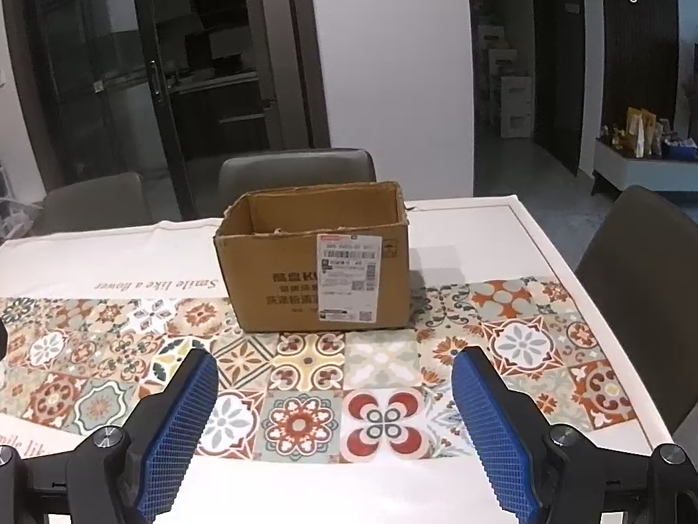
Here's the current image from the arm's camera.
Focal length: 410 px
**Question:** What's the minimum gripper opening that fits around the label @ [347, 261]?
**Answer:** Approximately 7.4 cm

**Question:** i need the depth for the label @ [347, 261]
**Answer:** Approximately 47.4 cm

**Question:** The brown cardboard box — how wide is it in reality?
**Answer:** Approximately 22.7 cm

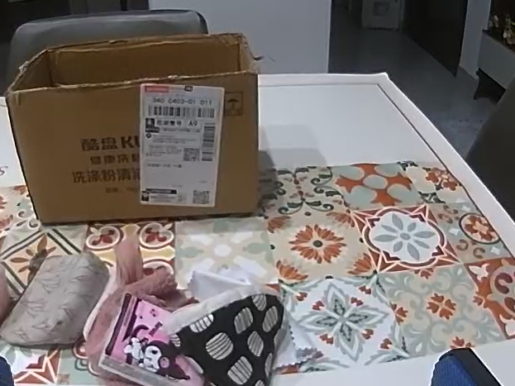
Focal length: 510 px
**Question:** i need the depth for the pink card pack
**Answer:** Approximately 32.4 cm

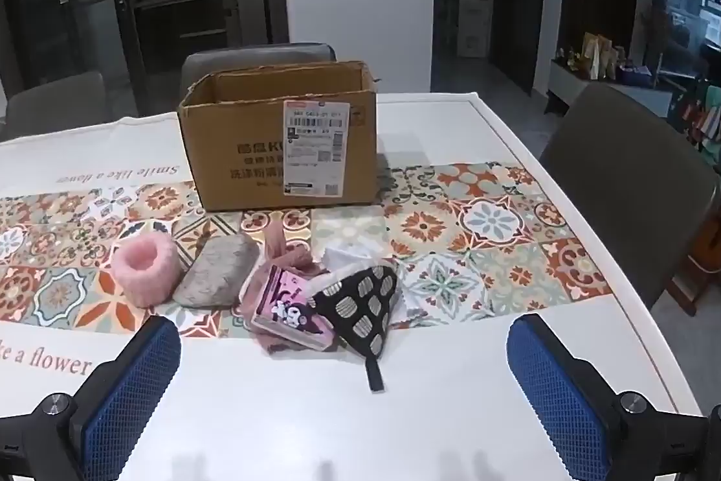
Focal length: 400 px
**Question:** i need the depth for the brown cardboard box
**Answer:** Approximately 43.4 cm

